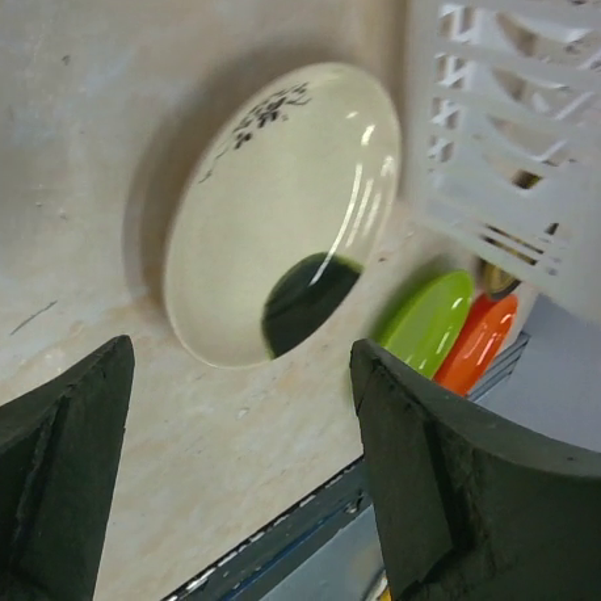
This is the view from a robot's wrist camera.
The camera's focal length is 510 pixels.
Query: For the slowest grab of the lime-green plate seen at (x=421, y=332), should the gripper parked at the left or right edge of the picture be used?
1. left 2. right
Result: 1. left
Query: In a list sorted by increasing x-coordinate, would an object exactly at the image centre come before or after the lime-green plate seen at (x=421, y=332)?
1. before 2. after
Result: 1. before
